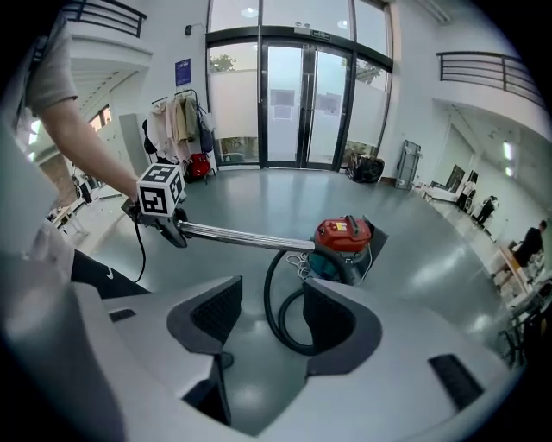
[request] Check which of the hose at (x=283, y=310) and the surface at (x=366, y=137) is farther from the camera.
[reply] The surface at (x=366, y=137) is further away.
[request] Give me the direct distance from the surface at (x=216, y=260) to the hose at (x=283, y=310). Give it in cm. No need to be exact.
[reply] Around 64 centimeters.
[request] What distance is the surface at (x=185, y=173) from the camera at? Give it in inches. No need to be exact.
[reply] Maybe 82 inches.
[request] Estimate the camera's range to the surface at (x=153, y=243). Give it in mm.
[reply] I'd estimate 1069 millimeters.
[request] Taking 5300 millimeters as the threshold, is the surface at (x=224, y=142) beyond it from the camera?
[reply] no
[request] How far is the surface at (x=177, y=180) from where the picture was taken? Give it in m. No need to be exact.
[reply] The camera is 0.23 meters from the surface at (x=177, y=180).
